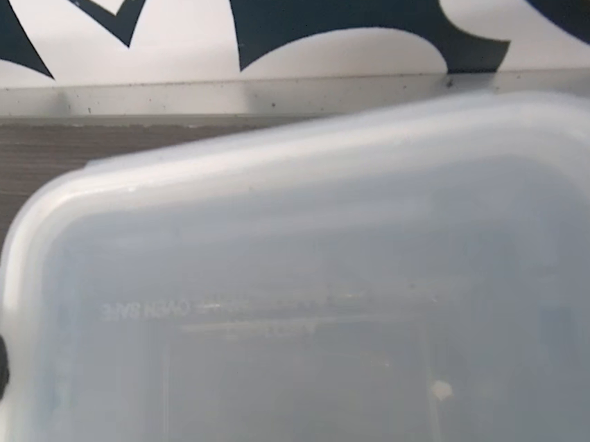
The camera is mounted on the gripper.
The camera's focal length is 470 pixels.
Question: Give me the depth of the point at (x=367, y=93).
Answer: Looks like 10.7 in.

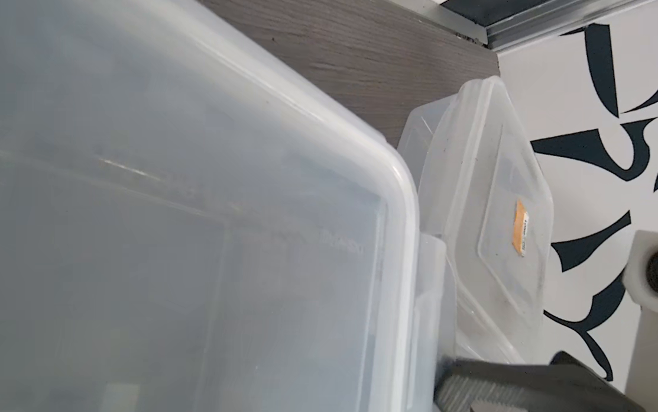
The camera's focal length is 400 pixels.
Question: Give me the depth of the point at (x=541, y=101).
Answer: Looks like 21.4 in.

